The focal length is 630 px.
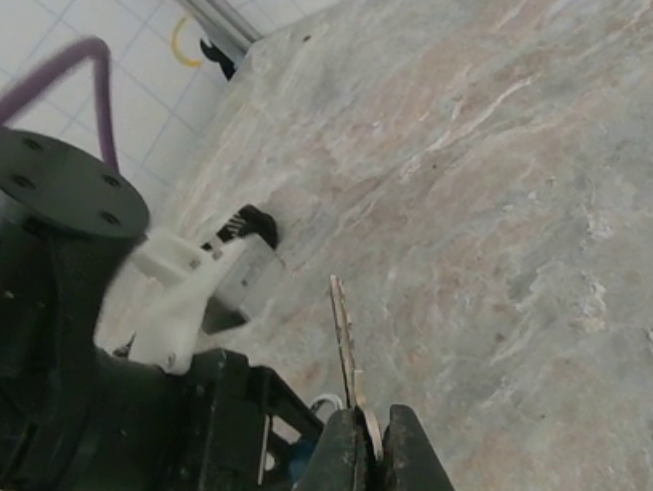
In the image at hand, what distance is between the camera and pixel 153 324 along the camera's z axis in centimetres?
29.7

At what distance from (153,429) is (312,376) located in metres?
0.163

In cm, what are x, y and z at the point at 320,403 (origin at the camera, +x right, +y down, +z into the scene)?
(-0.3, 9.5, 38.5)

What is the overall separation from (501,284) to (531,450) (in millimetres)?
92

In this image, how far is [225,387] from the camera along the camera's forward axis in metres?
0.256

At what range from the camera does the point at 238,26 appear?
0.882 m

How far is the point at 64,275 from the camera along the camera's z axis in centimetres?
18.5

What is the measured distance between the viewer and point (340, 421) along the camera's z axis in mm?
88

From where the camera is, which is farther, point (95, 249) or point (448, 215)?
point (448, 215)

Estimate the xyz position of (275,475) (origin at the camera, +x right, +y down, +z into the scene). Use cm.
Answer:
(-2.3, 10.5, 29.2)

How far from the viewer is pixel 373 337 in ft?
1.263

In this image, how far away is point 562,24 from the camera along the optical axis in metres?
0.421

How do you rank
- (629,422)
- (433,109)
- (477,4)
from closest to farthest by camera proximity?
(629,422) → (433,109) → (477,4)

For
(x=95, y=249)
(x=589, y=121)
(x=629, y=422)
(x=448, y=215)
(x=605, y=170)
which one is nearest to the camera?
(x=95, y=249)

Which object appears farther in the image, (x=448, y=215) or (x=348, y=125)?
(x=348, y=125)

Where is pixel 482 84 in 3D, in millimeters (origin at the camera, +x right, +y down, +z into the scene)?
(114, -118, 448)

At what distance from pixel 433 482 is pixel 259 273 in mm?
243

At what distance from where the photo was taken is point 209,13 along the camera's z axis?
85.8 centimetres

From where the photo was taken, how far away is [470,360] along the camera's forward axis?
32.6 cm

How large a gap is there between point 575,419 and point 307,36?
0.585 m

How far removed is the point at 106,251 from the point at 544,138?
277mm

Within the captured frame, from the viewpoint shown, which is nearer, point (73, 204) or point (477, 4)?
point (73, 204)

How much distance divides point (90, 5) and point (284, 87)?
286 mm
